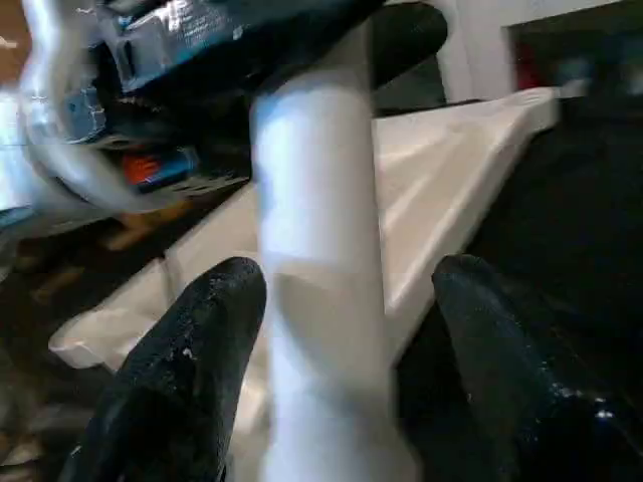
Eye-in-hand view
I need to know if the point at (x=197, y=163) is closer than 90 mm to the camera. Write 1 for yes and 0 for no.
0
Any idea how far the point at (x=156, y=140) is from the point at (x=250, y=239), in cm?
38.5
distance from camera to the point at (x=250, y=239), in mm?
509
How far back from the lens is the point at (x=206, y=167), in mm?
134
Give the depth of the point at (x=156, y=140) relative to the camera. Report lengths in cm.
12.7
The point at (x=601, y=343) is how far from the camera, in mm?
237
